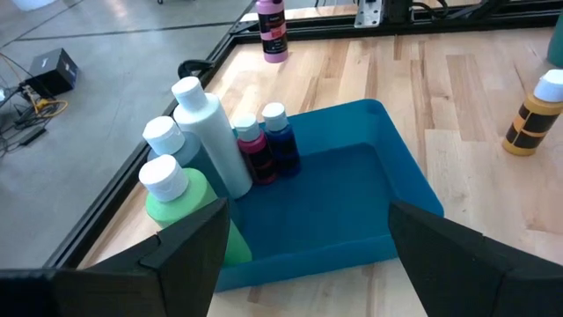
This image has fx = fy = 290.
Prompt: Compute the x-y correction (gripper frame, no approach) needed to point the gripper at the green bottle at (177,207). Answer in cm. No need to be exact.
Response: left by 9cm / down by 5cm

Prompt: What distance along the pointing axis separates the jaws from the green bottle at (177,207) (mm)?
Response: approx. 85mm

